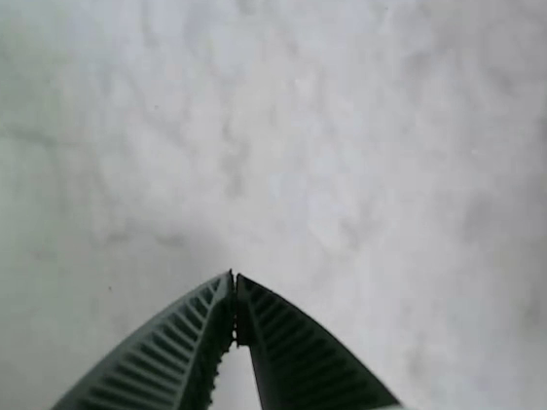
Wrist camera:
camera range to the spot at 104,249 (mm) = 155
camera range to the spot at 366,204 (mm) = 142
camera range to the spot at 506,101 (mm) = 134
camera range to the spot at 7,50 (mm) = 155
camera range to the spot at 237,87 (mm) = 144
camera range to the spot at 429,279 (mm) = 141
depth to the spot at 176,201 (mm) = 150
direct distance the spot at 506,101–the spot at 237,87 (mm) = 82
